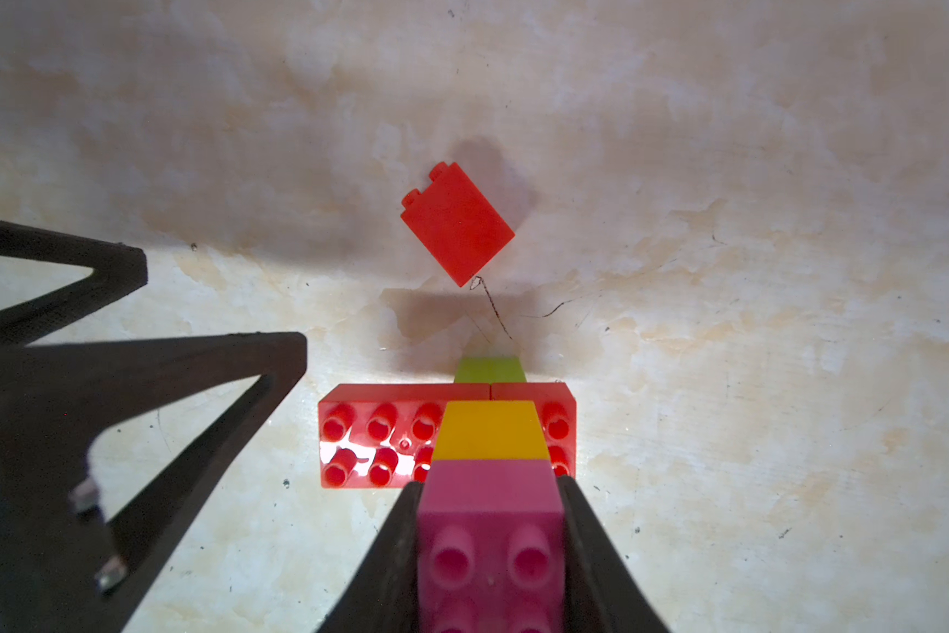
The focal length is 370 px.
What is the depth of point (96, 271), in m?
0.149
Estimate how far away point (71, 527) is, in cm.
6.9
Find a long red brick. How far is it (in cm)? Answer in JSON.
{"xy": [377, 437], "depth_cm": 13.4}
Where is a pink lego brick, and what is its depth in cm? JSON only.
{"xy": [491, 538], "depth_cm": 7.8}
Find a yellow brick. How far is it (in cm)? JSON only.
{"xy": [491, 431], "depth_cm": 10.9}
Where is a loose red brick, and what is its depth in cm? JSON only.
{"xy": [457, 232], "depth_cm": 15.6}
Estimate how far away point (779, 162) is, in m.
0.184
